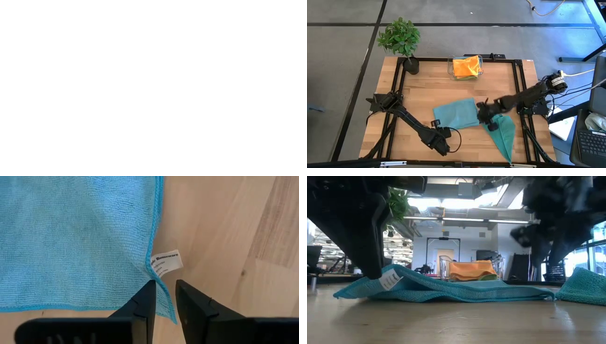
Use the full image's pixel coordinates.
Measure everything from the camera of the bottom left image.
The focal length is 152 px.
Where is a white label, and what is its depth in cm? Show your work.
Position in the image: (166, 263)
Edge pixels: (152, 268), (180, 255)
Size in pixels = √((180 - 152)² + (268 - 255)²) = 31 px
Real size ≈ 2.8 cm
Depth = focal length × real size / size in pixels = 152 × 2.8 / 31 = 13.7 cm
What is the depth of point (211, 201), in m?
0.131
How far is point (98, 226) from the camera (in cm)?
14.1
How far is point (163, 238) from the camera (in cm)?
13.8
